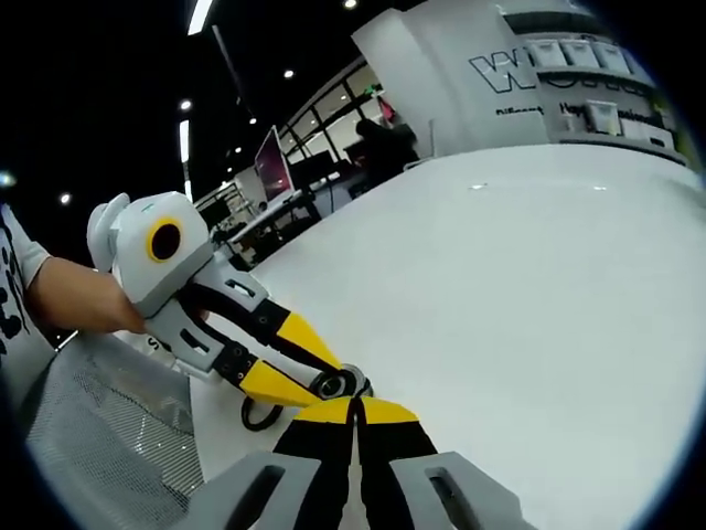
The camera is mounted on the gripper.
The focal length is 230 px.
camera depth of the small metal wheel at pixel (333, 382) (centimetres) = 13.8
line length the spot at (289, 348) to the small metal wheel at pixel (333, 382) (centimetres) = 3.7
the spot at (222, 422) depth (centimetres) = 16.4
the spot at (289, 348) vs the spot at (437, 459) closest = spot at (437, 459)
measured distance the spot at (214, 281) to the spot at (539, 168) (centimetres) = 61.5
